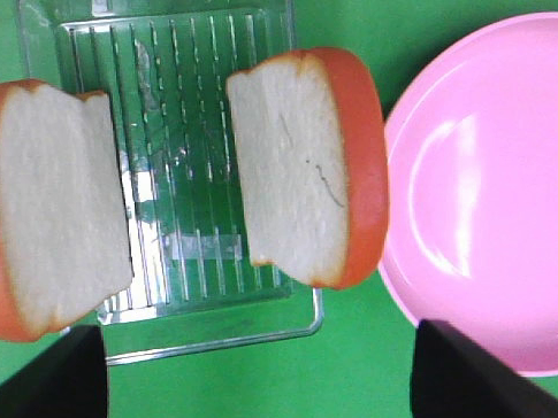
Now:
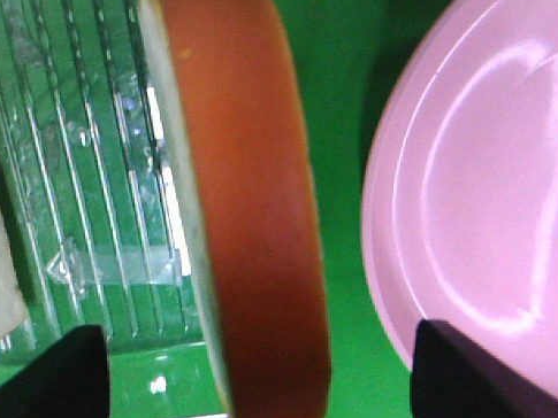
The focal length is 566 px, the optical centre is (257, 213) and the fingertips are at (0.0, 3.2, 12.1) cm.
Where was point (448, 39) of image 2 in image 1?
[410, 103]
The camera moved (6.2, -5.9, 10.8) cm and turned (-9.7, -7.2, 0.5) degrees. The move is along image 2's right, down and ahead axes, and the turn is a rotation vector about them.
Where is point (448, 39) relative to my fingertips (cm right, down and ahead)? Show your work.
Match in image 1: (410, 103)
Lens distortion: small
Without the rotation = (410, 103) rotated by (9.7, 7.2, -0.5) degrees = (498, -10)
Disparity in x = 498 - 448 = 50 px
Pixels from centre = 498 - 257 = 241 px
Depth = (focal length × move right - pixels from centre × move ahead) / disparity = (566 × 6.2 - 241 × 10.8) / 50 = (3509.2 - 2602.8) / 50 = 906.4 / 50 = 18.1 cm
Right of the camera = (x - centre x) × depth / focal length = (448 - 257) × 18.1 / 566 = 6.1 cm
Down from the camera = (y - centre y) × depth / focal length = (39 - 213) × 18.1 / 566 = -5.6 cm
From the fingertips = (right, down, depth) - fingertips = (6.1, -5.6, 18.1) - (0.0, 3.2, 12.1) = (6.1, -8.8, 6.0) cm
Between the fingers? no
